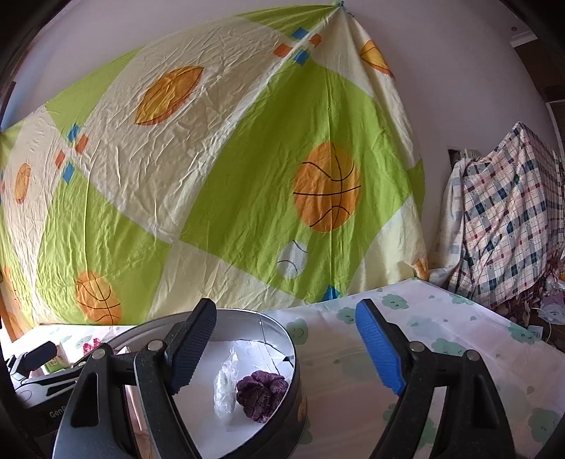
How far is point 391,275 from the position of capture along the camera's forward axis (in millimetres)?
428

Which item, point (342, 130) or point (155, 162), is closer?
point (155, 162)

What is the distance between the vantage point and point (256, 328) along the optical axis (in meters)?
0.290

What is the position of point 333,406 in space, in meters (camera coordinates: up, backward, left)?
(-0.166, -0.171, -0.049)

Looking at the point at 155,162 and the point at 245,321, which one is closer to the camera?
the point at 245,321

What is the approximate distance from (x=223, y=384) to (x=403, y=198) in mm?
413

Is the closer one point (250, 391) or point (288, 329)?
point (250, 391)

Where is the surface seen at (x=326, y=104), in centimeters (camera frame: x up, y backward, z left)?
(27.5, -36.2, -8.2)

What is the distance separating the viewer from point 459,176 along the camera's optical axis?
375mm

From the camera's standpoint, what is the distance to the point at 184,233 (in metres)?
0.363

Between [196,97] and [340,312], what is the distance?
1.571 ft

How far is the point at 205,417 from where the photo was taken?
6.40 inches

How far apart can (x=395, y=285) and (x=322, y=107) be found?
0.398 metres

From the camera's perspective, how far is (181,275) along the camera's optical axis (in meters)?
0.385

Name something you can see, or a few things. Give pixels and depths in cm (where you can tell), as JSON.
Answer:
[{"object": "purple fabric flower", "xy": [261, 390], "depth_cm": 16.9}, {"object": "clear plastic bag", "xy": [226, 385]}, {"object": "cloud-print tablecloth", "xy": [441, 318], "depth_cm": 25.8}]

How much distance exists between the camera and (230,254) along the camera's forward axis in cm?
39.8

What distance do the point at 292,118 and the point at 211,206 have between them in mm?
223

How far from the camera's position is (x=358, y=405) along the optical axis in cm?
16.3
